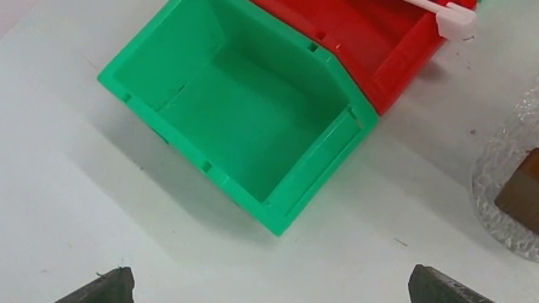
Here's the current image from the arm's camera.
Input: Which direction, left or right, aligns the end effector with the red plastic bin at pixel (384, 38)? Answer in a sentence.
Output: To bring the tool in line with the red plastic bin at pixel (384, 38), nudge it right.
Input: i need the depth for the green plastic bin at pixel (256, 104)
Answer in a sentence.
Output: The distance from the camera to the green plastic bin at pixel (256, 104) comes out to 16.5 inches.
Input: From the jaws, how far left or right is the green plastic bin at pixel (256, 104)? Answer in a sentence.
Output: The lateral shift required before the jaws line up with the green plastic bin at pixel (256, 104) is 0.6 inches to the left.
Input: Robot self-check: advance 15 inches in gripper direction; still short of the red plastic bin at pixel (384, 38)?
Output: Nope.
